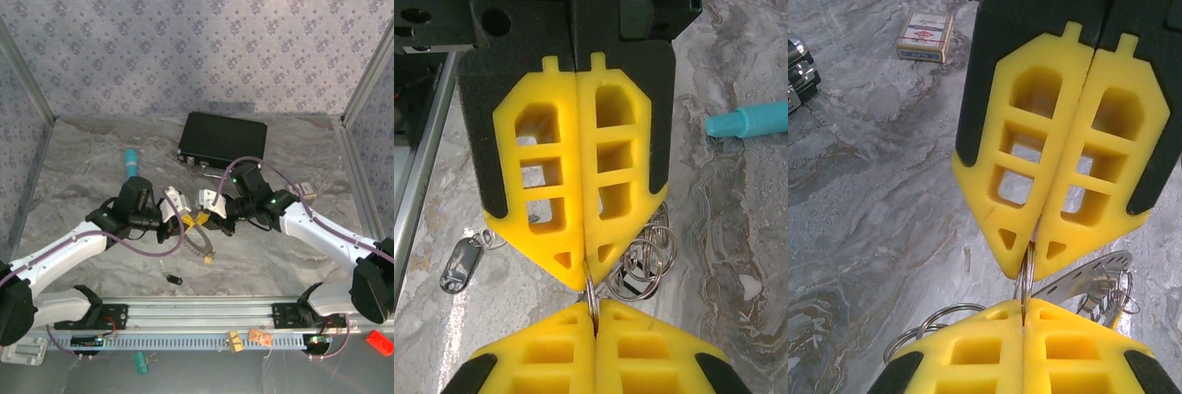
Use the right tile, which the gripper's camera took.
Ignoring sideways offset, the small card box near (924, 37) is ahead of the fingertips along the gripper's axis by 0.391 metres.
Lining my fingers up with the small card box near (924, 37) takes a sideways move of 0.125 metres to the left.
